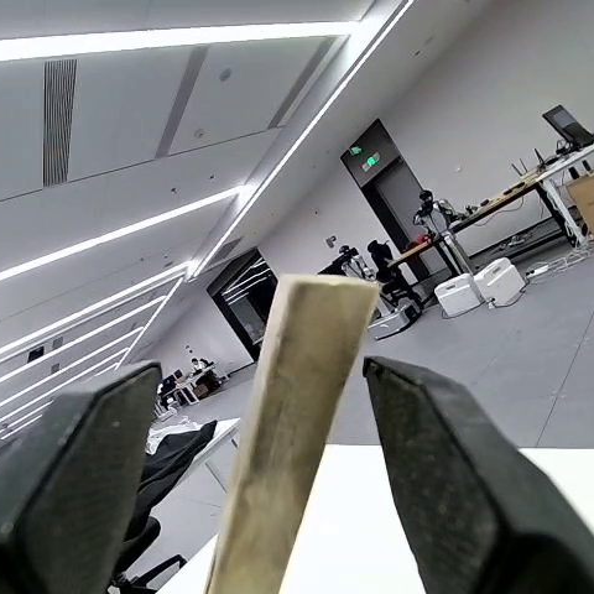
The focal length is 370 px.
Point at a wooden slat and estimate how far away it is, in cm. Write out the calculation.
Position in the image: (319, 316)
Edge pixels: (245, 426), (324, 448)
Size in pixels = sqrt((324 - 245)**2 + (448 - 426)**2) = 82 px
Physical size ~ 2.1 cm
Distance = focal length * physical size / size in pixels = 370 * 2.1 / 82 = 9.5 cm
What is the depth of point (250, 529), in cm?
10.1
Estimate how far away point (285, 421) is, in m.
0.095
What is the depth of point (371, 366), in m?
0.093
